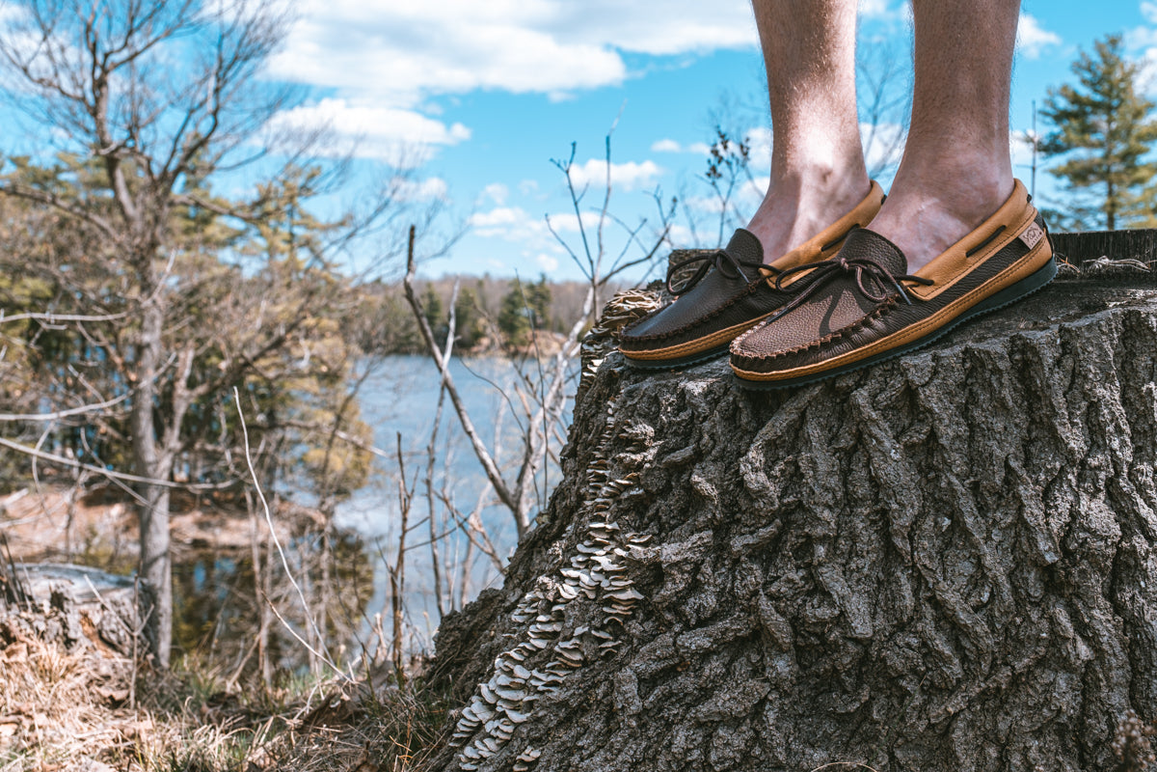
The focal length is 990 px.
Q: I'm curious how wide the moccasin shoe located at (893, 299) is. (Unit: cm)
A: roughly 10.0 centimeters
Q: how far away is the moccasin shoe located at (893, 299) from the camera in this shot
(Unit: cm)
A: roughly 77.1 centimeters
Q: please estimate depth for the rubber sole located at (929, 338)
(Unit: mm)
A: roughly 762 millimeters
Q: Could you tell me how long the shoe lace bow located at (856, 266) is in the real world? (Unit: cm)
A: roughly 12.6 centimeters
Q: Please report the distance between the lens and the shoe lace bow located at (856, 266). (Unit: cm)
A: roughly 79.7 centimeters
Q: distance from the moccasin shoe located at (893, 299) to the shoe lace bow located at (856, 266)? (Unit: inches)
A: roughly 1.7 inches
